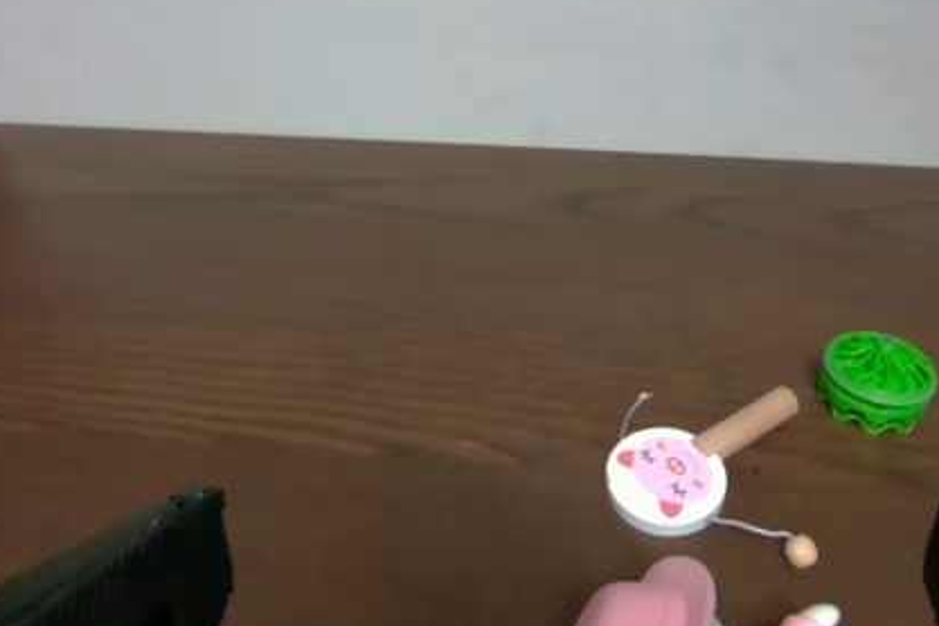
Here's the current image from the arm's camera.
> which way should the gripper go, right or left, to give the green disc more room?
left
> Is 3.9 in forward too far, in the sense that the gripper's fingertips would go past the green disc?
no
